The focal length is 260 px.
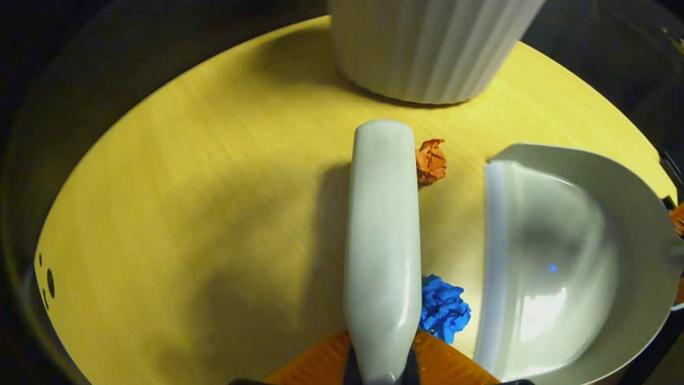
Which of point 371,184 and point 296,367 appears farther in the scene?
point 371,184

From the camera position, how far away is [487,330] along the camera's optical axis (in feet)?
0.439

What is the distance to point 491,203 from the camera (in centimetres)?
18.1

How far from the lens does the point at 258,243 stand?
0.627 ft

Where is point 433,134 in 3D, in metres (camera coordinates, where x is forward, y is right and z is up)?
(0.221, 0.084, 0.064)

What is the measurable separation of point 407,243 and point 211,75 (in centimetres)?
37.8

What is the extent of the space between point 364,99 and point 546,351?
1.041 ft

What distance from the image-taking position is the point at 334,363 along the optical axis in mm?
90

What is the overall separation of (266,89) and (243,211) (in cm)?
17.4

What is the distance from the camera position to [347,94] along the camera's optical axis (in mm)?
258

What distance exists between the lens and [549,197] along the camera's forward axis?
0.569 feet

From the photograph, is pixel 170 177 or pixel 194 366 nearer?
pixel 194 366

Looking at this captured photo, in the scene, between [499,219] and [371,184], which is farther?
[499,219]

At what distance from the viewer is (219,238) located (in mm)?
195

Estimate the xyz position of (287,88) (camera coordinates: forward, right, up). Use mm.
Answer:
(275, -68, 139)

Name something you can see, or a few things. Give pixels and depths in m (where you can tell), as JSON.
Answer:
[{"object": "white ribbed garbage bin", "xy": [434, 10]}, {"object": "orange crumpled scrap", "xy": [430, 161], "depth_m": 0.183}, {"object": "dustpan", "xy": [569, 265], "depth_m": 0.141}, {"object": "small broom", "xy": [383, 242], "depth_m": 0.110}, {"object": "blue crumpled scrap", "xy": [444, 308], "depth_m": 0.127}]

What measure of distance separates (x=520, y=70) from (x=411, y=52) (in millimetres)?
241

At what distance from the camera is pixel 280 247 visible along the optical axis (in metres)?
0.188
